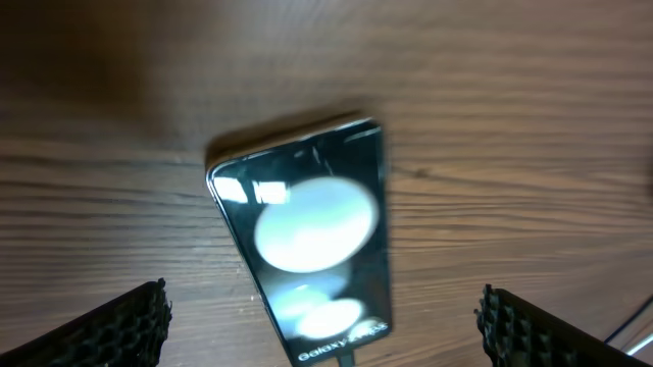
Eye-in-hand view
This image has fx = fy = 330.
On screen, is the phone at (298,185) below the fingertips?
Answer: No
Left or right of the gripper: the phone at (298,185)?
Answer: Left
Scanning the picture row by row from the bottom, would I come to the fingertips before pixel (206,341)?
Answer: No
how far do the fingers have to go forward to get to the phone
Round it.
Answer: 5cm
